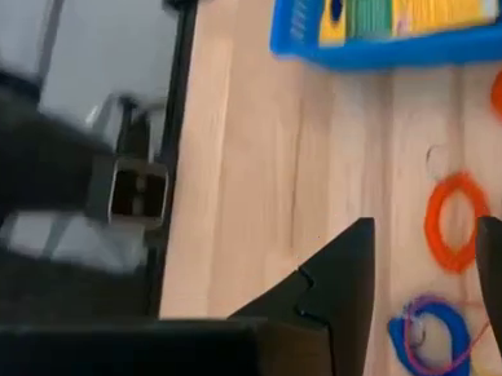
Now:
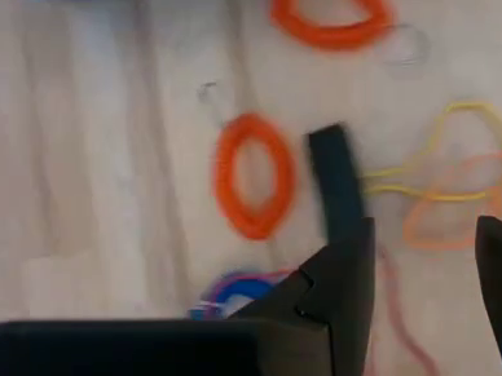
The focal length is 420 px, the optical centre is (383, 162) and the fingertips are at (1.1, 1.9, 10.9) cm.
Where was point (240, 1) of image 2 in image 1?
[464, 89]
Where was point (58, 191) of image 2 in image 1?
[303, 206]
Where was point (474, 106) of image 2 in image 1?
out of view
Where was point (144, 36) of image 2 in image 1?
[386, 105]
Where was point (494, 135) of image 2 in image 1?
out of view
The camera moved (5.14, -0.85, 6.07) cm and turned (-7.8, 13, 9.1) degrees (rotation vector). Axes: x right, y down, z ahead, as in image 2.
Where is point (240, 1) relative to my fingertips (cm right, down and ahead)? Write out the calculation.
Same point in image 1: (464, 89)
Lens distortion: small
With the camera's turn undone = (464, 89) rotated by (7.8, -13, -9.1) degrees = (352, 25)
Parallax in x = 352 - 240 = 112 px
Pixels from centre = 352 - 383 = -31 px
Depth = (focal length * move right - pixels from centre * move ahead) / parallax = (420 * 5.14 - (-31) * 6.07) / 112 = (2158.8 - (-188.17)) / 112 = 2346.97 / 112 = 21.0 cm
Right of the camera = (x - centre x) * depth / focal length = (240 - 383) * 21.0 / 420 = -7.2 cm
Down from the camera = (y - centre y) * depth / focal length = (1 - 162) * 21.0 / 420 = -8.1 cm
Offset = (right, down, depth) - fingertips = (-7.2, -8.1, 21.0) - (1.1, 1.9, 10.9) = (-8.3, -10.0, 10.1) cm
Between the fingers? no
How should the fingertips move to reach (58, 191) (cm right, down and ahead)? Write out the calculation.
Same point in image 1: (303, 206)
Lens distortion: small
With the camera's turn undone = (303, 206) rotated by (7.8, -13, -9.1) degrees = (203, 171)
Parallax in x = 203 - 58 = 145 px
Pixels from centre = 203 - 383 = -180 px
Depth = (focal length * move right - pixels from centre * move ahead) / parallax = (420 * 5.14 - (-180) * 6.07) / 145 = (2158.8 - (-1092.6)) / 145 = 3251.4 / 145 = 22.4 cm
Right of the camera ~ -17.5 cm
Down from the camera ~ 1.6 cm
Offset = (right, down, depth) - fingertips = (-17.5, 1.6, 22.4) - (1.1, 1.9, 10.9) = (-18.6, -0.3, 11.5) cm
Between the fingers? no
